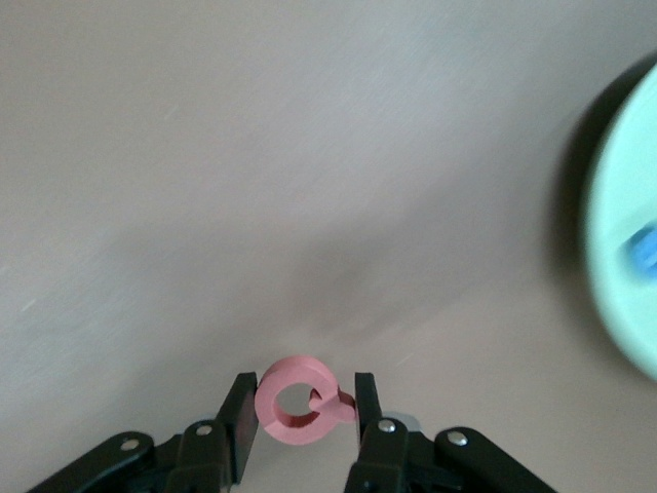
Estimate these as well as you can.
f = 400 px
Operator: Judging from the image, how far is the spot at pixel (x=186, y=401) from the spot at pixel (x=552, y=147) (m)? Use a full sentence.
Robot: The distance separating the spot at pixel (x=186, y=401) and the spot at pixel (x=552, y=147) is roughly 0.236 m.
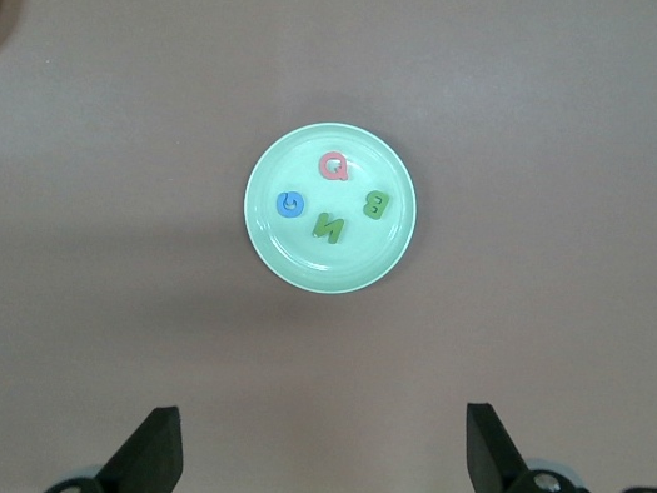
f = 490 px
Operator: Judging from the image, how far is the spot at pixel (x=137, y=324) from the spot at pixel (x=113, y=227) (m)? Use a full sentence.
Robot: The distance separating the spot at pixel (x=137, y=324) and the spot at pixel (x=113, y=227) is roughly 0.128 m.
